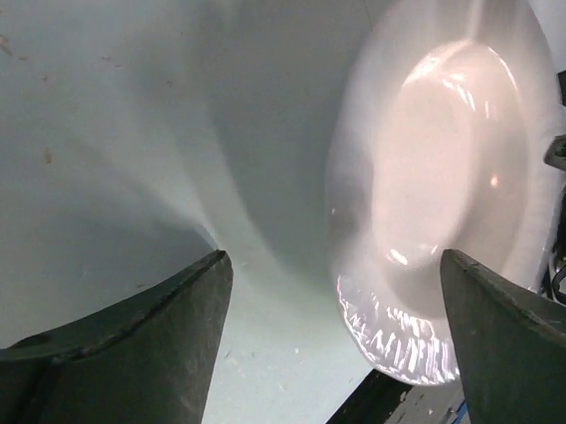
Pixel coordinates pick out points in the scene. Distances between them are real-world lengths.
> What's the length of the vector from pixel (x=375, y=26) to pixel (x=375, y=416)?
around 19.5 centimeters
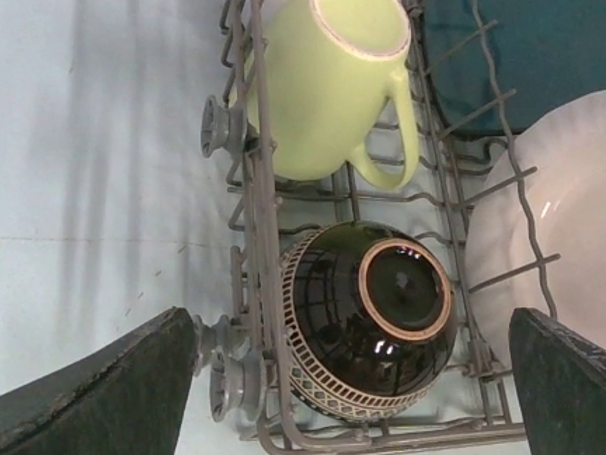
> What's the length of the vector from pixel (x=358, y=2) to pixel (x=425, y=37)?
around 18.5 centimeters
